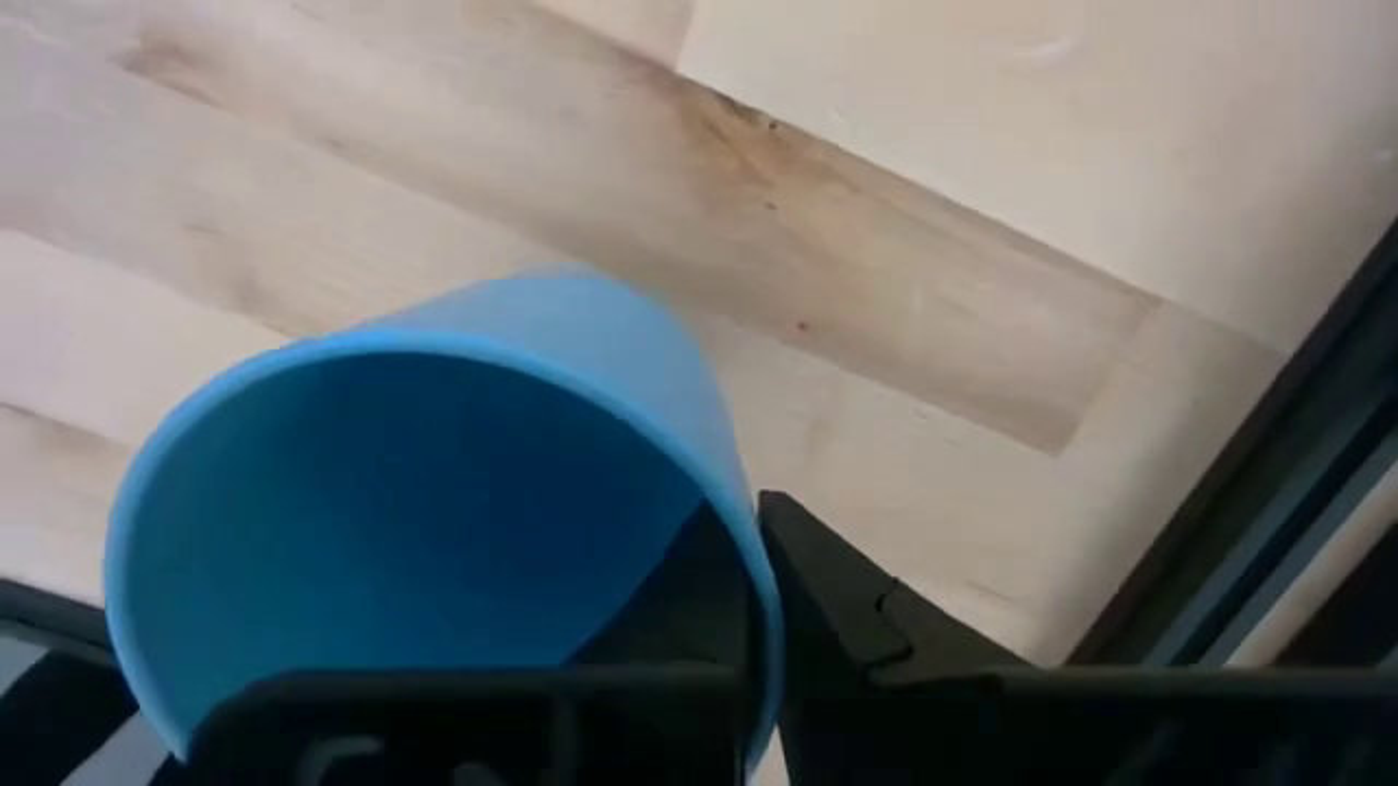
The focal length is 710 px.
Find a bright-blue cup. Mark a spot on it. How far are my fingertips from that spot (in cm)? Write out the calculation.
Where the fingertips would meet: pixel (763, 517), depth ≈ 10.9 cm
Bright-blue cup: pixel (409, 498), depth ≈ 13.5 cm
Ahead = object depth − fingertip depth = 13.5 − 10.9 = 2.6 cm
Right of the fingertips ≈ -6.5 cm
Down from the fingertips ≈ 0.1 cm
Distance = √(ahead² + right² + down²) = √(2.6² + (-6.5)² + 0.1²) = 7.0 cm
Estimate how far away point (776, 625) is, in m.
0.079
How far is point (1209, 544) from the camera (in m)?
0.175
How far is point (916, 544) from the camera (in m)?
0.189
